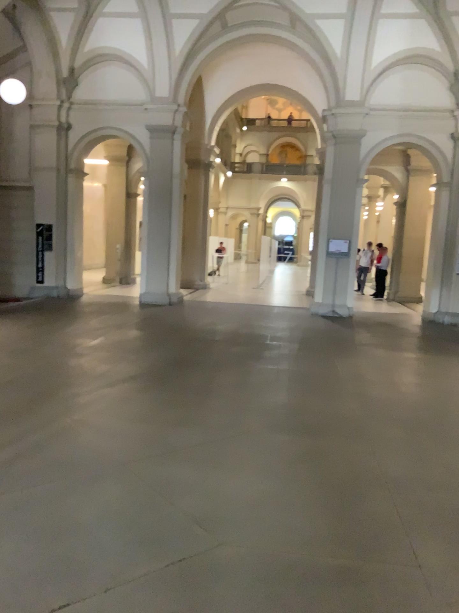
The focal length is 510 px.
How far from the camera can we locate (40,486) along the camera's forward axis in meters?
3.22

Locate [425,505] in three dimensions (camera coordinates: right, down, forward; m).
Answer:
(1.24, 1.29, 3.24)

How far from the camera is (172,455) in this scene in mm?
3793

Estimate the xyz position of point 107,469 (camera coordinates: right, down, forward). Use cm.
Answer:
(-82, 115, 350)

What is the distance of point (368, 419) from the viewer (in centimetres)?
479

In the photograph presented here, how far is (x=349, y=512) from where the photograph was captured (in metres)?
3.10

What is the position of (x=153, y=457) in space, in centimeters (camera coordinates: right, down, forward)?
(-55, 114, 373)

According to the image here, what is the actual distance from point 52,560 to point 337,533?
1.51 metres

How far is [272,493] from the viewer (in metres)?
3.30

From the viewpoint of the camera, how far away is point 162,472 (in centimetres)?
351

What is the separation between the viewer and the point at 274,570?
2531 millimetres

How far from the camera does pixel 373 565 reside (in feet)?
8.55

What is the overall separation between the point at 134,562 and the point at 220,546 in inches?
17.9

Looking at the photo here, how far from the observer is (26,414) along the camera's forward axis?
174 inches
